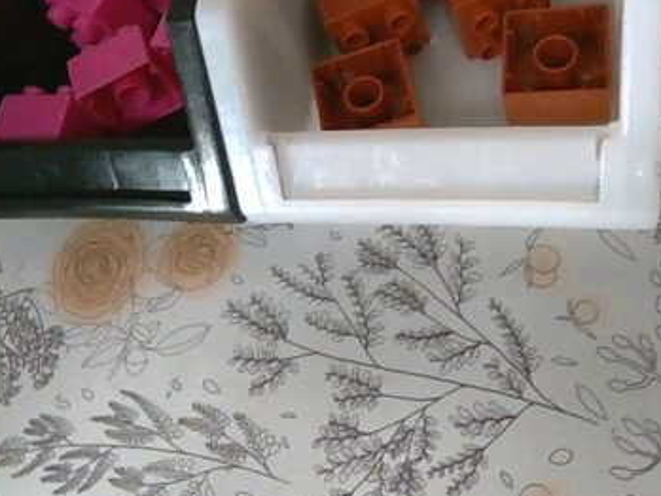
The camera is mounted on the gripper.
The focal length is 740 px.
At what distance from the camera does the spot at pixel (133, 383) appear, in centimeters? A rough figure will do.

About 26 cm

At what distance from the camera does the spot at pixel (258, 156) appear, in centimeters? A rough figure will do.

About 21 cm

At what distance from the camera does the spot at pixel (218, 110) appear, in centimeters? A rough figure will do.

About 21 cm

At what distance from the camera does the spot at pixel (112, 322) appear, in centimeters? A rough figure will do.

About 27 cm

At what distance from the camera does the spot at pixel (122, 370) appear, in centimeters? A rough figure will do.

About 26 cm

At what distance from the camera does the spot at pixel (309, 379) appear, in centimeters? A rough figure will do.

About 24 cm

